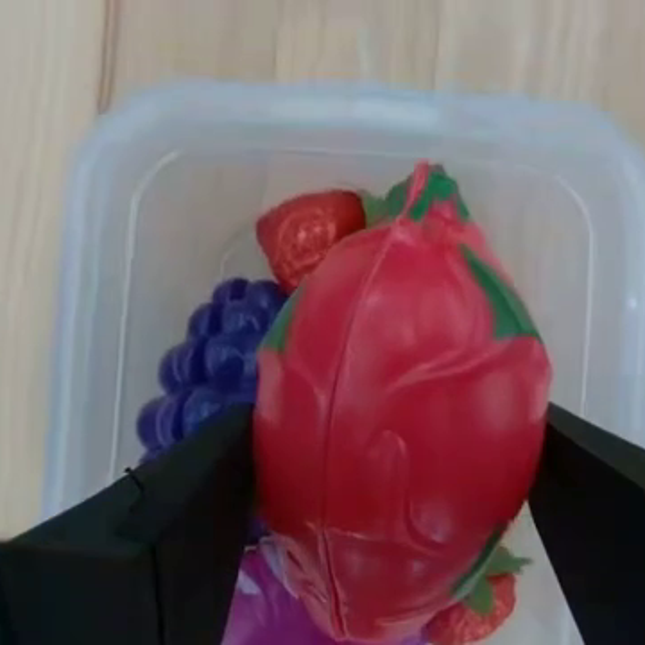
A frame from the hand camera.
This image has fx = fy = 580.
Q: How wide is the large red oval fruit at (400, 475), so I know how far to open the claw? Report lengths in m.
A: I'd put it at 0.047m.
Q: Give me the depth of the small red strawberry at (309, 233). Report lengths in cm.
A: Maybe 13.5cm.
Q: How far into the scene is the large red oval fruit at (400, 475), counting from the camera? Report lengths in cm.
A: Around 7.8cm.
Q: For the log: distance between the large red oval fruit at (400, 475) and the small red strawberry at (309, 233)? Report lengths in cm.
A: About 7.2cm.
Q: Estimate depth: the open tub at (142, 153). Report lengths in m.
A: The open tub at (142, 153) sits about 0.170m away.
